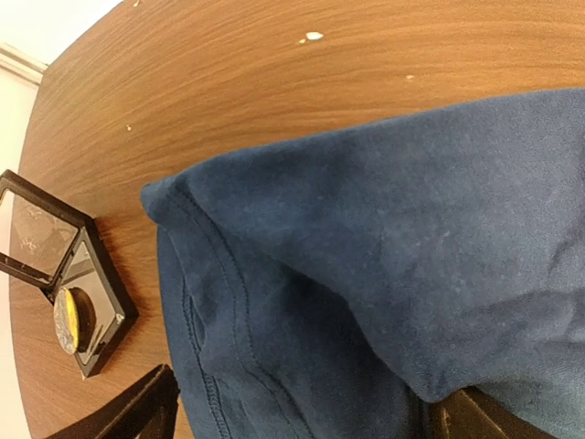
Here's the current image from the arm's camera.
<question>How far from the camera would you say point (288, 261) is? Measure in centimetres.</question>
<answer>10.8 centimetres.</answer>
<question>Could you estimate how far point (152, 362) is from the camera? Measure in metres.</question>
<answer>0.139 metres.</answer>
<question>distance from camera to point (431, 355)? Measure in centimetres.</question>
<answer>8.5 centimetres.</answer>
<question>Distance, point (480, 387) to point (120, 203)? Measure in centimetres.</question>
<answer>19.7 centimetres.</answer>
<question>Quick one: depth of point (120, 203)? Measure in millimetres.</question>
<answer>163 millimetres.</answer>
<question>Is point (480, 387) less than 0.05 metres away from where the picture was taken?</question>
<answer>No.</answer>
